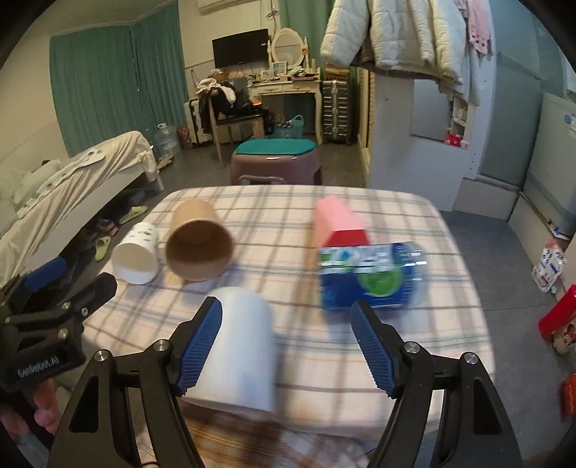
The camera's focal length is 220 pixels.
Operator: From the camera's point of view, is the blue-labelled plastic bottle @ (371, 275) more than 9 centimetres away?
Robot: Yes.
Operator: Distance of the plain white cup @ (244, 347) relative to the white printed cup @ (137, 255) in cm? Just the number.
Robot: 20.4
Operator: The plain white cup @ (244, 347) and the white printed cup @ (137, 255): which is further from the camera?
Robot: white printed cup
Operator: Judging by depth only, is the pink cup @ (338, 224) nearer to the viewer than the brown paper cup @ (198, 245)?
Robot: Yes.
Operator: What's the distance to pixel (214, 270) from the camera position in cm? Just the number.
Robot: 28.2
Operator: Of pixel (478, 221) and pixel (211, 422), is the latter farther from the camera?
Robot: No.
Operator: Can you measure the blue-labelled plastic bottle @ (371, 275) to the brown paper cup @ (198, 245) in cm? Just the number.
Robot: 25.1
